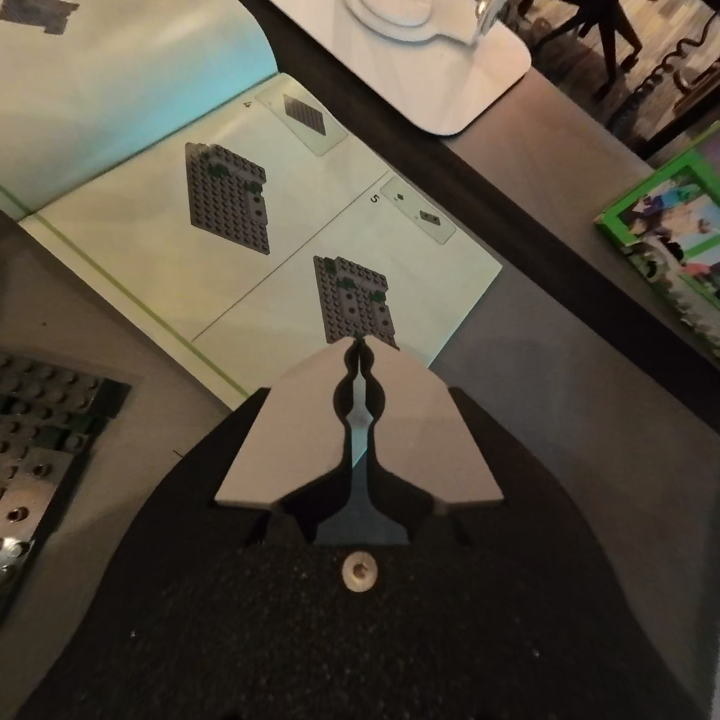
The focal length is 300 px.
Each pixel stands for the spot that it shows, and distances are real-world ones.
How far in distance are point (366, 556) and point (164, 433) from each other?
124mm

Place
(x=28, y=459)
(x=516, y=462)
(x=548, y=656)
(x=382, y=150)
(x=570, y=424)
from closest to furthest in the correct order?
(x=548, y=656) < (x=516, y=462) < (x=28, y=459) < (x=570, y=424) < (x=382, y=150)

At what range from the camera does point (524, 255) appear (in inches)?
8.31

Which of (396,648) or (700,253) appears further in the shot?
(700,253)

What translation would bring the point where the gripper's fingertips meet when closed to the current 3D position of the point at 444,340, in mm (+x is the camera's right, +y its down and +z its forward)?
(50, -3, 34)

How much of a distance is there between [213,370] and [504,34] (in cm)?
37.8

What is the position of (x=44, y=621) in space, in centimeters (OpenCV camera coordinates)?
(-11.8, 9.8, 11.3)

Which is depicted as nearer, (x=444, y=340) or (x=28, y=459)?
(x=28, y=459)

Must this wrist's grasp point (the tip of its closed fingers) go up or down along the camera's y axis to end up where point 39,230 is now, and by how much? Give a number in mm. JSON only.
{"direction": "up", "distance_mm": 52}

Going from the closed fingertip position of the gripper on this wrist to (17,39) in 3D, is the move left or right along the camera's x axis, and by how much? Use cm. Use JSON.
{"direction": "left", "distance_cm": 17.8}

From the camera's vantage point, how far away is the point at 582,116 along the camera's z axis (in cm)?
26.9

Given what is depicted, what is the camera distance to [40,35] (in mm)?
159

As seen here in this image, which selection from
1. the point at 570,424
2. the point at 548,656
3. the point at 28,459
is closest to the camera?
the point at 548,656

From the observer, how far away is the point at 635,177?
261 mm

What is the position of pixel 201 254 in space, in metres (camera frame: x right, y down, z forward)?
(-0.083, -0.055, 0.158)

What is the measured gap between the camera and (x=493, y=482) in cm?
6.8

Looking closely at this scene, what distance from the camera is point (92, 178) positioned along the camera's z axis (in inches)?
6.16

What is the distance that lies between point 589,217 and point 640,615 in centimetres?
26.0

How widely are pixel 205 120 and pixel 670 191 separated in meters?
0.292

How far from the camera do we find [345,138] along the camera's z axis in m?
0.199

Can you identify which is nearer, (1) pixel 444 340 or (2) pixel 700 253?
(1) pixel 444 340

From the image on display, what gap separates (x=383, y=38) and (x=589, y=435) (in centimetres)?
32.3

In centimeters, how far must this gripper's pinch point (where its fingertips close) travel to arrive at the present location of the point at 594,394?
16.1

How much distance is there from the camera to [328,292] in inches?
6.67

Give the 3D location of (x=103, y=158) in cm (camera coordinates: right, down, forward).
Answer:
(-13.3, -10.5, 15.7)

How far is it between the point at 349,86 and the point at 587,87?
6.830 ft

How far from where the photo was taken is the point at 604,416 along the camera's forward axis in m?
0.190
